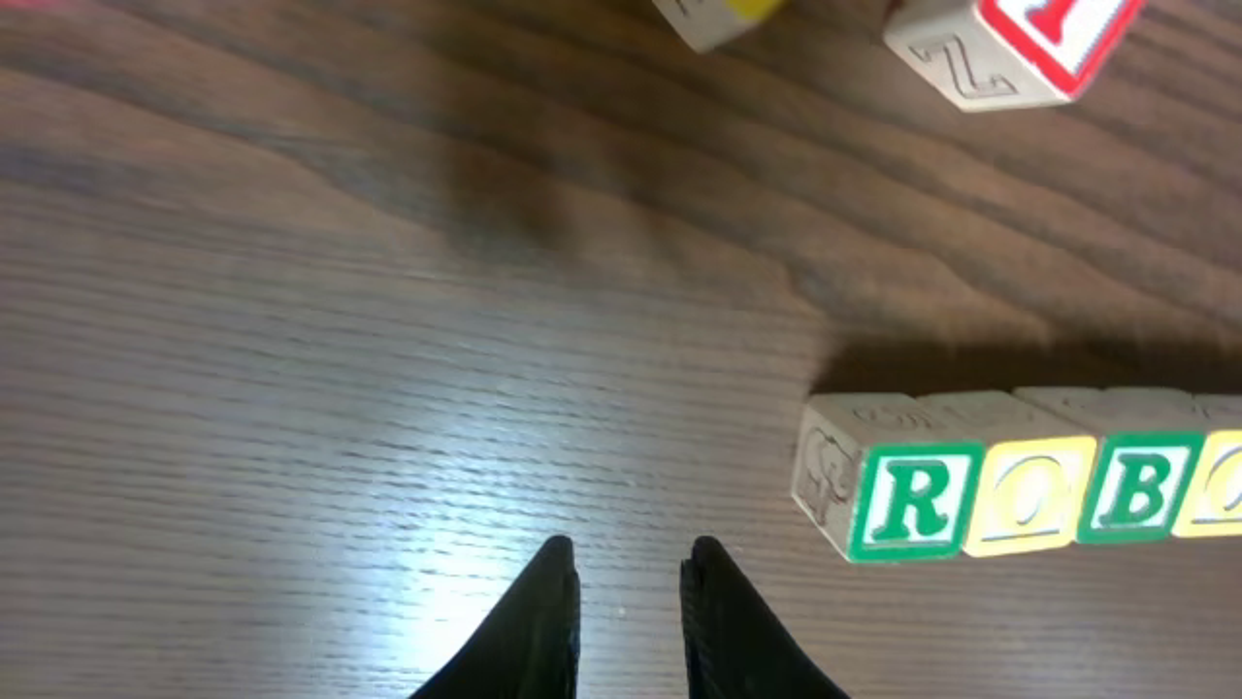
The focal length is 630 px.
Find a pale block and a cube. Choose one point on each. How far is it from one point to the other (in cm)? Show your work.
Pale block: pixel (1041, 449), depth ≈ 14.3 cm
Cube: pixel (885, 465), depth ≈ 13.6 cm
Gap in the image plane ≈ 3.9 cm
Depth gap = 14.3 − 13.6 = 0.7 cm
Distance = √(gap in the image plane² + depth gap²) = √(3.9² + 0.7²) = 4.0 cm
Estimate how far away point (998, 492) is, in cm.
14.5
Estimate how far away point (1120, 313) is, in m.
0.174
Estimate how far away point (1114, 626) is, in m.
0.212
